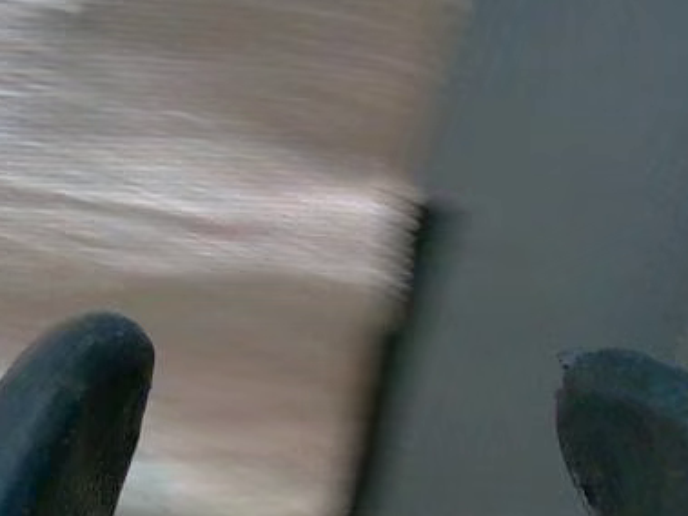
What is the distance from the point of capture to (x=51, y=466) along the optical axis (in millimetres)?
63

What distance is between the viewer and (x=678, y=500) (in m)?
0.073

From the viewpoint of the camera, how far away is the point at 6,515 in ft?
0.186

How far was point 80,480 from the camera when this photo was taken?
0.233 ft

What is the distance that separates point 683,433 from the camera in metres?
0.073

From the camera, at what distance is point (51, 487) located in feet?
0.207

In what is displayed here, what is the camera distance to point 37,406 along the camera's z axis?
6.7cm

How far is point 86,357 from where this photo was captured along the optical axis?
7.9 cm
